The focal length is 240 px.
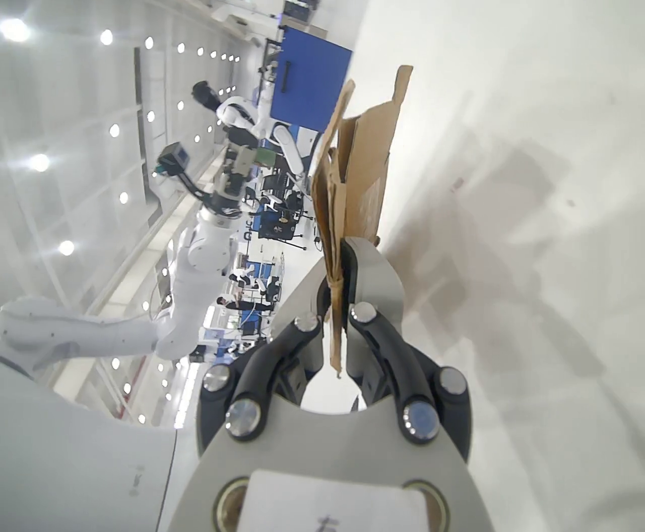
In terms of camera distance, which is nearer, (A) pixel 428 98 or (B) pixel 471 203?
(B) pixel 471 203

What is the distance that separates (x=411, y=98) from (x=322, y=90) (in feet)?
4.22

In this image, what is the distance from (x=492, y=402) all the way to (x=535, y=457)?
0.03 metres

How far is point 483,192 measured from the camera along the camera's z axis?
0.15m

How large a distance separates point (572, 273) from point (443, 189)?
10.6cm

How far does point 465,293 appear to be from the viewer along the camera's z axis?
0.15 m

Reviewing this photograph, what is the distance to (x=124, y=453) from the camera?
1.038 ft

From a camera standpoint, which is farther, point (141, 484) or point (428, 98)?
point (141, 484)

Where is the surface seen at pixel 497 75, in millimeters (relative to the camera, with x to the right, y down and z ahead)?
(110, -119, 155)

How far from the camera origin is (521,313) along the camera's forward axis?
121 mm

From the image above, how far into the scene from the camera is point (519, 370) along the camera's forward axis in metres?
0.12

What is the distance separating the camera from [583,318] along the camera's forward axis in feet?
0.32

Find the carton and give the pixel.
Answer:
(360, 165)

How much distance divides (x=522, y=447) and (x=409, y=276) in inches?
5.03

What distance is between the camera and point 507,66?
14.9 cm

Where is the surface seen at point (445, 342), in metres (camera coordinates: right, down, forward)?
(0.078, 0.060, 0.164)

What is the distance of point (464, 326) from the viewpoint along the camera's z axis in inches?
5.99

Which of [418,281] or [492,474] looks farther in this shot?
[418,281]
